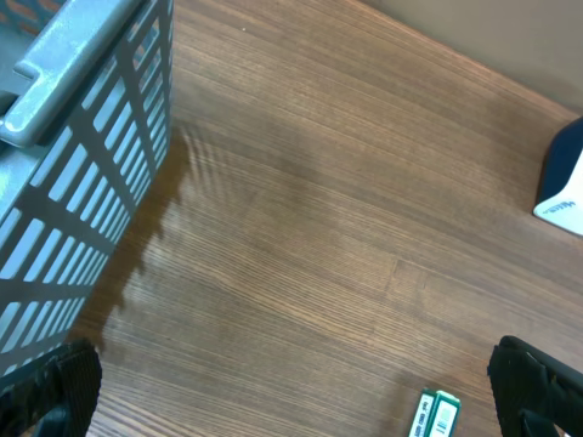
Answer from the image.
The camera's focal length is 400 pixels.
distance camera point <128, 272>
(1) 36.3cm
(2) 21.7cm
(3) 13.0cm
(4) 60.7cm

1

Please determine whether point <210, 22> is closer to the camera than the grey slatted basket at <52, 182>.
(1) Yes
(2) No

2

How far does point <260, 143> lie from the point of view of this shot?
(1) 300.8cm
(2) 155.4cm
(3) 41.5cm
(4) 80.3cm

3

